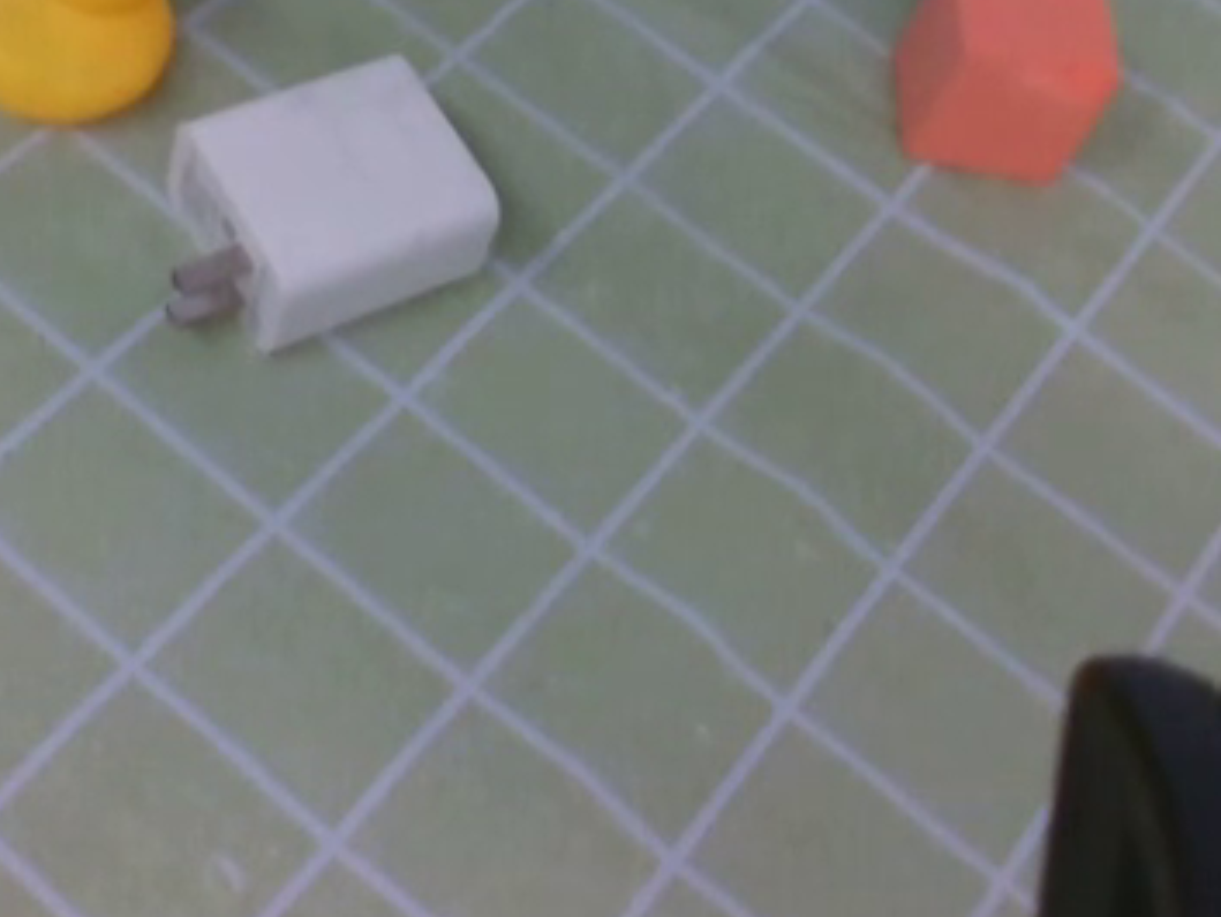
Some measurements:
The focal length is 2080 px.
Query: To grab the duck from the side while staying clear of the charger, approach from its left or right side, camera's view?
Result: left
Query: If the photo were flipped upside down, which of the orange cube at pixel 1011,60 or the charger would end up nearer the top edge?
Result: the charger
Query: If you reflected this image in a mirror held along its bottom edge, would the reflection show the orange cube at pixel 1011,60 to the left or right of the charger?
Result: right
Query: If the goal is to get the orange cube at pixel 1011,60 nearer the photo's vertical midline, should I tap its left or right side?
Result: right
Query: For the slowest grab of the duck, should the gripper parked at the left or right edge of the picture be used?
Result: right
